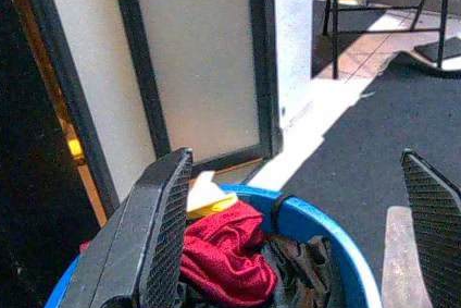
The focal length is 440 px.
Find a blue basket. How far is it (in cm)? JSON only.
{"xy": [302, 221], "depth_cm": 48.7}
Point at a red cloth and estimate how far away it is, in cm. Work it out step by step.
Pixel: (223, 262)
Endpoints: (214, 213), (237, 307)
Span in the image = √((237 - 214)² + (307 - 213)²) = 97 px
Real span ≈ 9.3 cm
Depth = focal length · real span / span in the image = 440 · 9.3 / 97 = 42.2 cm
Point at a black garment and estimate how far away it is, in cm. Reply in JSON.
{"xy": [308, 268], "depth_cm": 46.5}
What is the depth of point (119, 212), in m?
0.081
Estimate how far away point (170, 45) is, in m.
1.033
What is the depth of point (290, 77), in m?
1.284
